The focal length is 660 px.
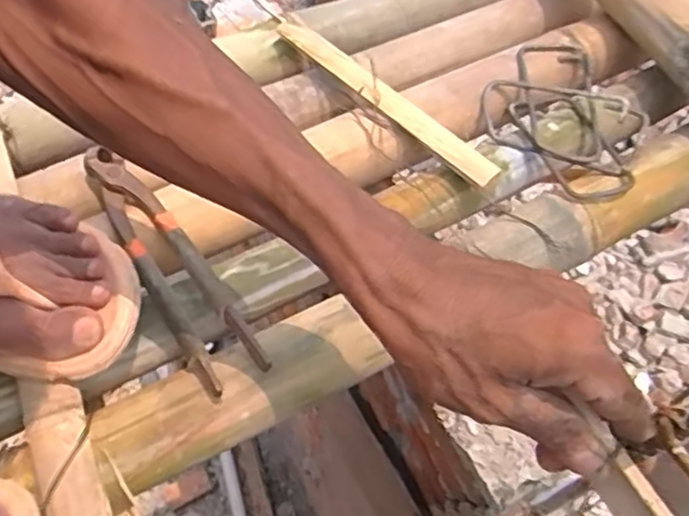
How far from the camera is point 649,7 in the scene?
533 mm

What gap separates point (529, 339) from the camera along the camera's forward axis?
273 mm

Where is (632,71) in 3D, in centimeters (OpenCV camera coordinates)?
(26.0, -17.0, 59.3)

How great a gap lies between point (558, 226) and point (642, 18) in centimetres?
20.1

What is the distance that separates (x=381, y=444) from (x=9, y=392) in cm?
39.9

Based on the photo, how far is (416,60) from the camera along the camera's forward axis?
598mm

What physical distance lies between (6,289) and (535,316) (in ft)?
1.028

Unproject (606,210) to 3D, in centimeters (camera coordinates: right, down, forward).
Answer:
(20.2, -3.7, 50.9)

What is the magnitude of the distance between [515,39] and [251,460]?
199.7cm

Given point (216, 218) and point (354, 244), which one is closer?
point (354, 244)

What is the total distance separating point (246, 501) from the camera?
225.9 centimetres

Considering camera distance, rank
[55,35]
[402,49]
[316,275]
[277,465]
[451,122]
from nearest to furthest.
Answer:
[55,35] < [316,275] < [451,122] < [402,49] < [277,465]

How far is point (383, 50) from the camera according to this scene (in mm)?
601

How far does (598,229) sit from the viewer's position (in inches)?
19.98

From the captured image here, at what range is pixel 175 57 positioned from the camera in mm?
280

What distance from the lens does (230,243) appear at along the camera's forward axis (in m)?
0.525

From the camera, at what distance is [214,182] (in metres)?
0.296

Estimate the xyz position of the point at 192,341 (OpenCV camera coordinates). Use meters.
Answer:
(-0.100, 0.055, 0.432)

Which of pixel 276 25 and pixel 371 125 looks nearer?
pixel 371 125

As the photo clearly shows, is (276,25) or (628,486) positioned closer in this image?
(628,486)

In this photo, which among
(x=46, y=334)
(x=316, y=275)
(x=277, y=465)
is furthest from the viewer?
(x=277, y=465)

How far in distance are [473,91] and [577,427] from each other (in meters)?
0.333

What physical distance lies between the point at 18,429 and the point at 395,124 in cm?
35.4
